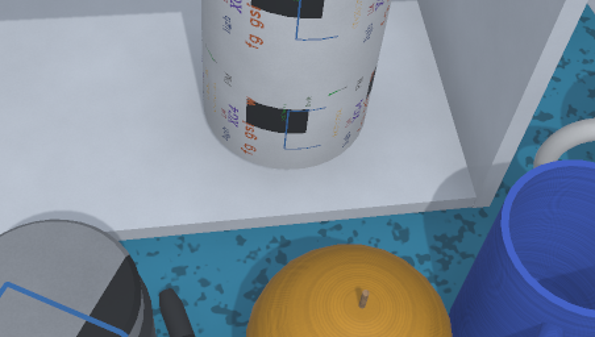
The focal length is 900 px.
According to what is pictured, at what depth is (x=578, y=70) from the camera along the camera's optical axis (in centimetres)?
50.9

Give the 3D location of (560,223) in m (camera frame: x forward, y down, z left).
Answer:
(0.387, 0.024, -0.114)

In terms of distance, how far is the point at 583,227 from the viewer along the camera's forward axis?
0.383 meters

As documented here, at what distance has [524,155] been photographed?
0.472m

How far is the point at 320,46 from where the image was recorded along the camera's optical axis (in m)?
0.367

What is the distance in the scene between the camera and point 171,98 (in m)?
0.464

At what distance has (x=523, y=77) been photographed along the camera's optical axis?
1.233ft

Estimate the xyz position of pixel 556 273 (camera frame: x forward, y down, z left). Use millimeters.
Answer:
(416, 49, -121)

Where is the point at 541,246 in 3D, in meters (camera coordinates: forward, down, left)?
(0.404, 0.035, -0.111)

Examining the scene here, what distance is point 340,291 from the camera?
0.334m

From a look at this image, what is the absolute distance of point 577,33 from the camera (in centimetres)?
52.6

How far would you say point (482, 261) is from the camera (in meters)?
0.357
